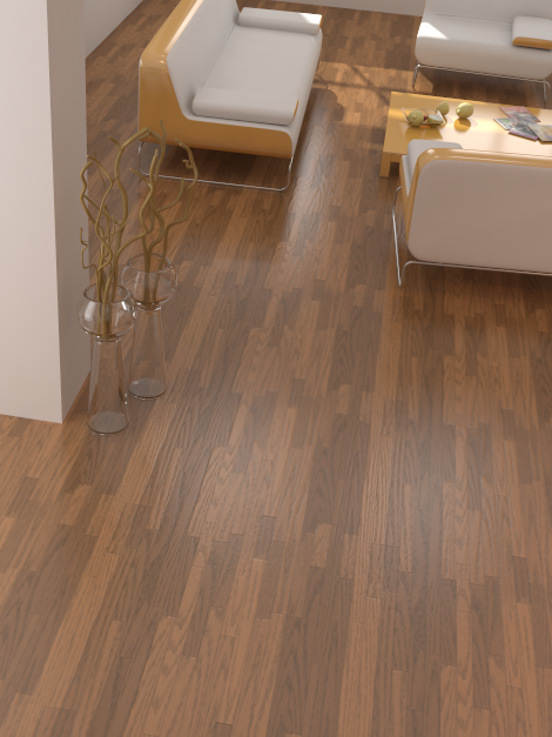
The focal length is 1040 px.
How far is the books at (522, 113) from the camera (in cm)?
631.2
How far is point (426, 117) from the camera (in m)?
6.043
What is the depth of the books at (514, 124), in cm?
617.1
